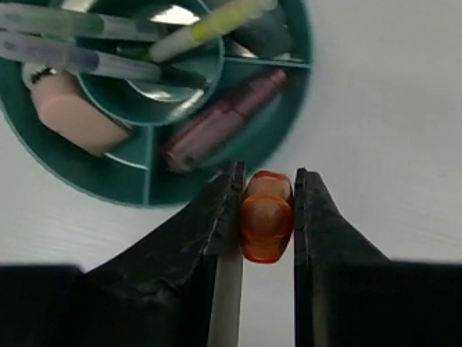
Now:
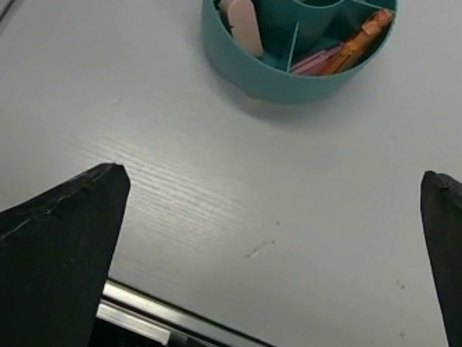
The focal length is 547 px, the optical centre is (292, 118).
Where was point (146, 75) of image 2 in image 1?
out of view
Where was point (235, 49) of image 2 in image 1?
[63, 173]
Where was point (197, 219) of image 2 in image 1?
hidden
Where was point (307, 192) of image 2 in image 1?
hidden
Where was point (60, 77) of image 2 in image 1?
out of view
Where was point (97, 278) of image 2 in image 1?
on the gripper
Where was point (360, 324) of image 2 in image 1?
out of view
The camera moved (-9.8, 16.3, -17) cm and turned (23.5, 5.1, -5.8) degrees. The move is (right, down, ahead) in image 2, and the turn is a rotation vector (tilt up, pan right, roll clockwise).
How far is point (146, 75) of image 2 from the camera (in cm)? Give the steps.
In image 1: out of view, so can't triangulate
Estimated depth ≈ 46.1 cm
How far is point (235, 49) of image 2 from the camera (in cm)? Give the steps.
In image 1: (63, 173)
Lens distortion: small
With the camera's turn undone = (63, 173) rotated by (-23.5, -5.1, 5.8) degrees = (-51, 400)
Shift in y = 400 - 49 = 351 px
Pixels from centre = 400 - 118 = 282 px
Depth = (focal length * move down - pixels from centre * move ahead) / shift = (547 * 16.3 - 282 * (-17)) / 351 = (8916.1 - (-4794)) / 351 = 13710.1 / 351 = 39.1 cm
